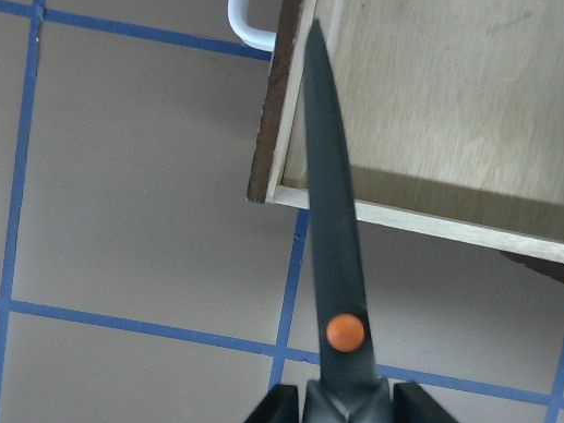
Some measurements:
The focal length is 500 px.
Tell me how far into the scene the spot at x=323, y=301 sits, measured from the camera.
0.143 m
How far do you reckon the spot at x=38, y=153 is from the spot at x=318, y=159?
0.340 m
the spot at x=1, y=133 or the spot at x=391, y=145 nearer to camera
the spot at x=391, y=145
Work out how far the spot at x=38, y=153 is from the camera's viewpoint.
0.427 m
